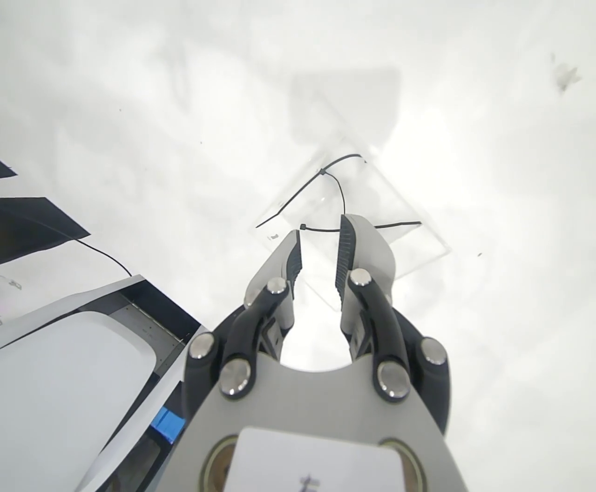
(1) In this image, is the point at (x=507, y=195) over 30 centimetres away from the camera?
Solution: No.
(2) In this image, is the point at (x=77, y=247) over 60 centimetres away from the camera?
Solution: Yes.
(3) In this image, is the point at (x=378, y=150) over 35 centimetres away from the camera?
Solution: No.
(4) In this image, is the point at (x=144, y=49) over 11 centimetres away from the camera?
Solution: Yes.
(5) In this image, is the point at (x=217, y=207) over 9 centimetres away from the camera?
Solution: Yes.
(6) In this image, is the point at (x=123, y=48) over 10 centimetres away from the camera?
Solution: Yes.
